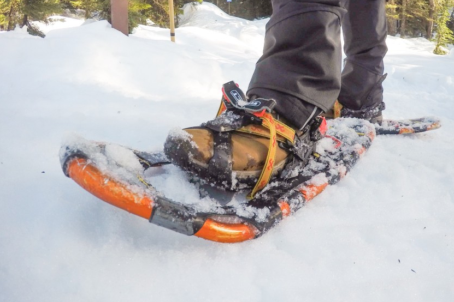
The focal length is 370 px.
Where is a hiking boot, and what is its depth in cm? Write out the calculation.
Location: (242, 144)
Edge pixels: (164, 150), (320, 136)
Size in pixels = √((320 − 164)² + (150 − 136)²) = 157 px
Real size ≈ 26.4 cm
Distance = focal length × real size ÷ size in pixels = 370 × 26.4 ÷ 157 = 62.2 cm
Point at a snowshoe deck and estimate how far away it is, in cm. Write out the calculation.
Location: (210, 203)
Edge pixels: (69, 176), (353, 165)
Size in pixels = √((353 − 69)² + (176 − 165)²) = 284 px
Real size ≈ 43.7 cm
Distance = focal length × real size ÷ size in pixels = 370 × 43.7 ÷ 284 = 56.9 cm
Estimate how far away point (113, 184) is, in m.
0.467
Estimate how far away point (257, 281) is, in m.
0.493
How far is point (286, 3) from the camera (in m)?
0.689
